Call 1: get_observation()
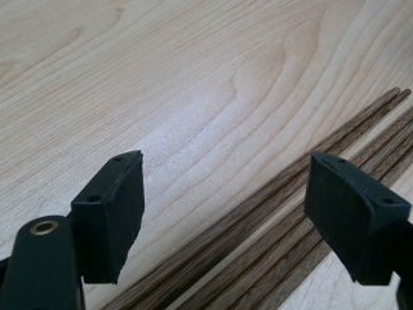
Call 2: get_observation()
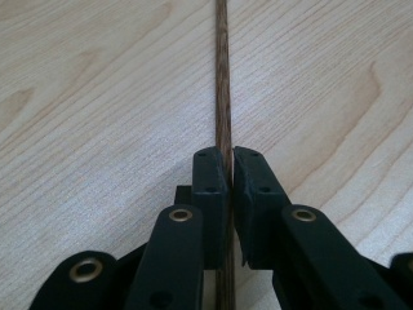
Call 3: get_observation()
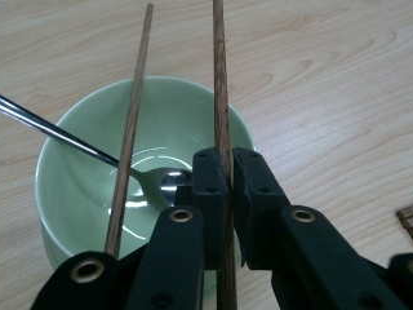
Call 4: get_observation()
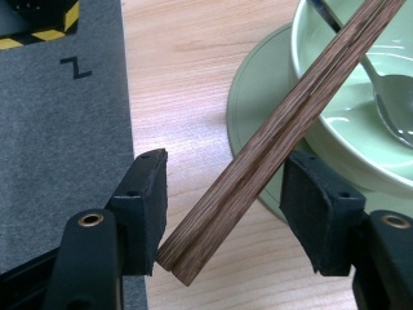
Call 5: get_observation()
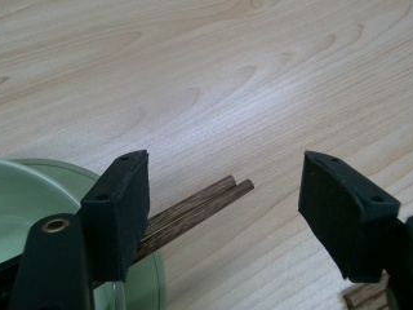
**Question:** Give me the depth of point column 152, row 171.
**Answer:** 17.9 cm.

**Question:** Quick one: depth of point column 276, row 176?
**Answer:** 19.1 cm.

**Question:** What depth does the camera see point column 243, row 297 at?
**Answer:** 16.3 cm.

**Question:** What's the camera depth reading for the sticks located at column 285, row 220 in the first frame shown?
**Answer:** 13.8 cm.

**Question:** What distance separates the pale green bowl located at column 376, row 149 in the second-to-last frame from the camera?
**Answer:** 15.4 cm.

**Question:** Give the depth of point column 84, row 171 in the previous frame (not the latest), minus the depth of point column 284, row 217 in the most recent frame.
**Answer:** 66.8 cm.

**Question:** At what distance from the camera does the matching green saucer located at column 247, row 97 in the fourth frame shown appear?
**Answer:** 18.2 cm.

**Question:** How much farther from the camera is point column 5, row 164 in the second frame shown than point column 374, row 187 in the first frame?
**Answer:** 4.1 cm.

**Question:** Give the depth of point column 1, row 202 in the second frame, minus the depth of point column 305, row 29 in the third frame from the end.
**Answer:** -21.4 cm.

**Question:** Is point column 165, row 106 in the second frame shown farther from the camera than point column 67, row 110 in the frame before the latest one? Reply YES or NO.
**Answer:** NO.

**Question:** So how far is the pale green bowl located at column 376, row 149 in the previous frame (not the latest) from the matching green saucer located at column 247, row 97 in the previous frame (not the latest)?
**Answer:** 7.9 cm.

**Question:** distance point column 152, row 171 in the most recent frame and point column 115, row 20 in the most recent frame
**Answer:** 12.5 cm.

